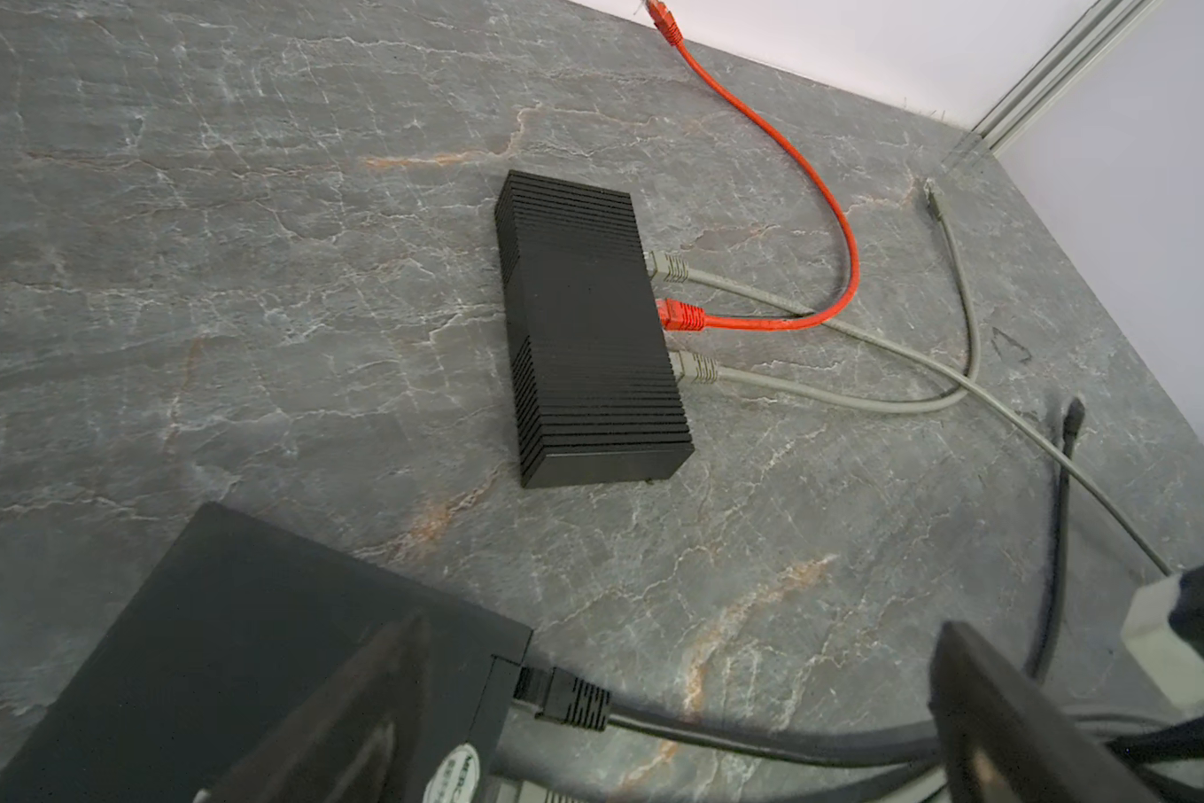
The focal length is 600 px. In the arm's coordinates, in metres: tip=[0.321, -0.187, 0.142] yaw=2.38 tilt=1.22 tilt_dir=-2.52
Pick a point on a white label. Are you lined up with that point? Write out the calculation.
White label: pixel (453, 785)
Where the gripper would land if lowered straight down: (491, 761)
Gap right in the image ≈ -0.009 m
Gap up in the image ≈ -0.006 m
Image right, in the arm's axes = (cos(yaw), sin(yaw)) = (cos(2.38), sin(2.38)) = (-0.724, 0.690)
Image up, in the arm's axes = (-sin(yaw), cos(yaw)) = (-0.690, -0.724)
Move = gap right × image right + gap up × image up = -0.009 × (-0.724, 0.690) + (-0.006) × (-0.690, -0.724) = (0.011, -0.002) m
Target = tip + move = (0.321, -0.187) + (0.011, -0.002) = (0.332, -0.189) m
Length of the move = √(0.011² + (-0.002)²) = 0.011 m
Lined up (within 0.02 m)? 0.011 < 0.02, so yes
